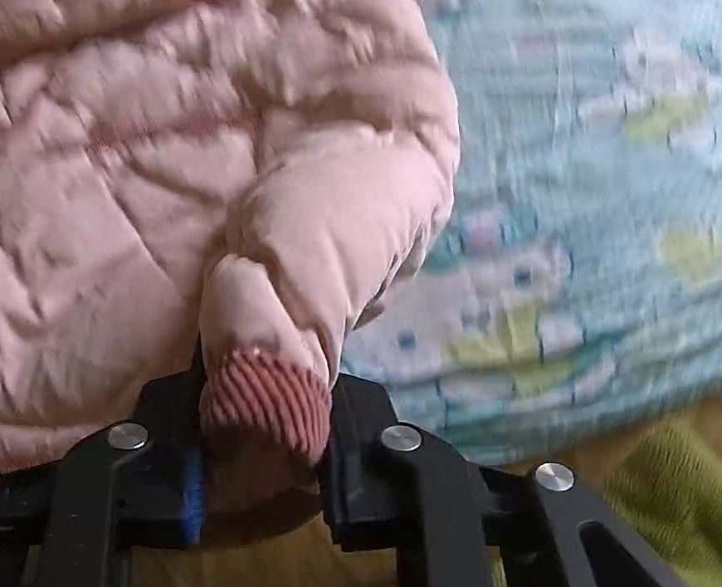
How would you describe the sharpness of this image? The image is somewhat soft, with little fine detail visible in the patterned fabric.
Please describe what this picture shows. A black gripper is positioned around the ribbed end of a pink padded sleeve, beside a light blue fabric printed with cartoon characters.
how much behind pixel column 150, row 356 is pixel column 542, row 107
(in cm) 8.2
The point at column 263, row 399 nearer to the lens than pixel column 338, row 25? yes
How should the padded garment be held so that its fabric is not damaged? Gently, without pulling or snagging it
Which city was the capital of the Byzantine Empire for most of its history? Constantinople
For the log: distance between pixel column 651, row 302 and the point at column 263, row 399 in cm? 16.4
